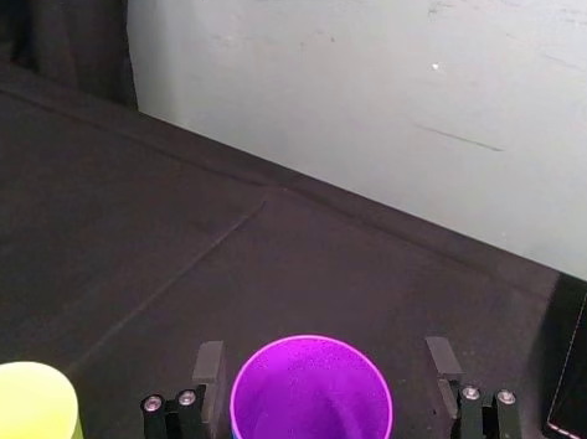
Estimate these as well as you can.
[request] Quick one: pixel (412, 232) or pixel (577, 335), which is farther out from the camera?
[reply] Pixel (412, 232).
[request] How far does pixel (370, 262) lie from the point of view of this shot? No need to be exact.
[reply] 39 cm.
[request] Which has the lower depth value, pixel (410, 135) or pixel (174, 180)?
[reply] Pixel (174, 180).
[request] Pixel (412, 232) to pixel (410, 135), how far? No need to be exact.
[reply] 31 cm.
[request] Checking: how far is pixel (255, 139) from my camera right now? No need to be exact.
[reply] 89 cm.
